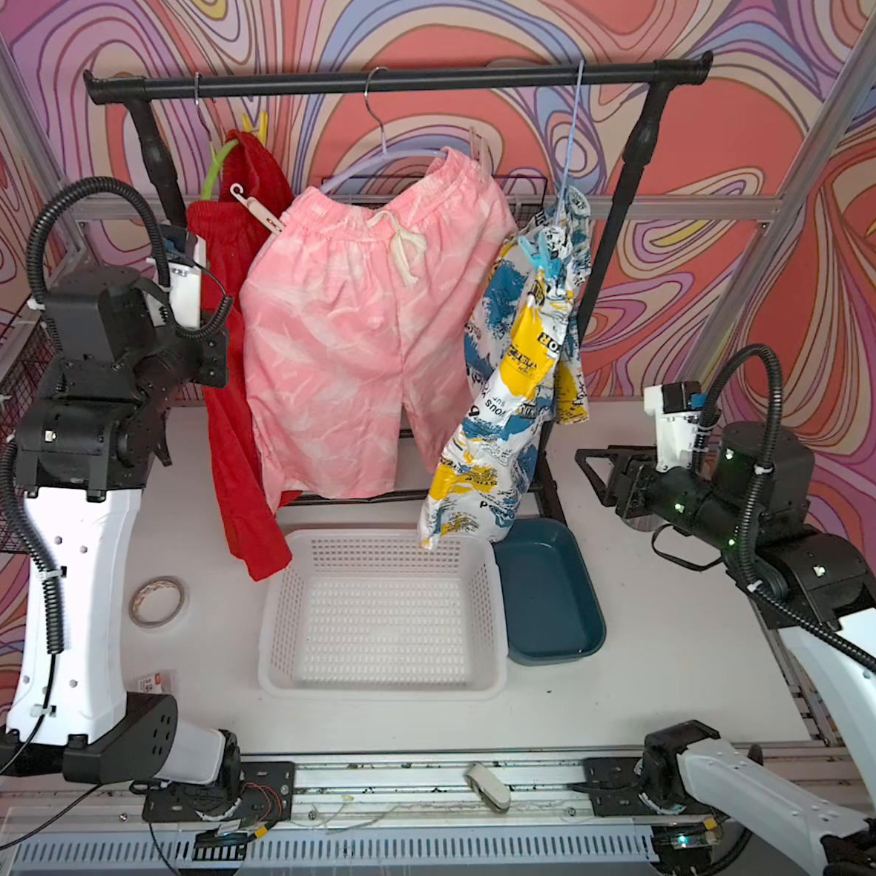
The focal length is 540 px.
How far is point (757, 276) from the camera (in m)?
0.99
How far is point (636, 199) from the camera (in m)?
0.70
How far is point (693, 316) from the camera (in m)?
1.10
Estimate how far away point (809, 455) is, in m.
0.44
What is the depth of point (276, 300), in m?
0.64
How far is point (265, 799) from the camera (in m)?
0.73
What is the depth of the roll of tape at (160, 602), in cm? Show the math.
Actual size ~ 8.8 cm
Edges: (140, 622), (179, 583)
Apparent size = sqrt((179 - 140)**2 + (622 - 583)**2) = 55 px
Distance = focal length * actual size / apparent size = 540 * 8.8 / 55 = 86.4 cm
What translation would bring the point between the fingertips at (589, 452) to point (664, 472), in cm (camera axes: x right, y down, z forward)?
4.3, 2.1, -9.9
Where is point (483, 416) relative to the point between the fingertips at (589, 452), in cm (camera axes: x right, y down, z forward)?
-13.5, -4.0, -4.2
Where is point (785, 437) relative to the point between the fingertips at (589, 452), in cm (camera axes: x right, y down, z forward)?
9.8, -1.2, -19.5
